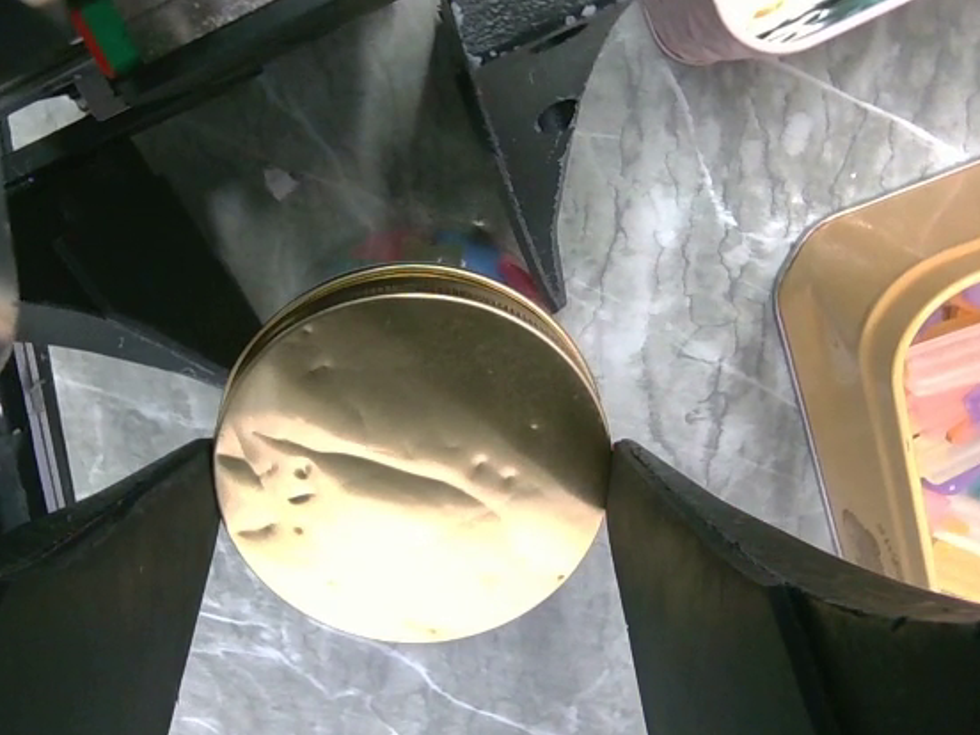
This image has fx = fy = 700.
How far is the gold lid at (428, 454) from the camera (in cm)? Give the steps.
Physical size ≈ 7.9 cm
Edge pixels: (215, 454), (609, 454)
Size in pixels = 609 - 215 = 394 px
Distance from the camera = focal length * physical size / size in pixels = 700 * 7.9 / 394 = 14.0 cm
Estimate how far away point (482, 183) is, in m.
0.184
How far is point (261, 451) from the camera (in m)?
0.138
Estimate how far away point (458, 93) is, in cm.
17.6
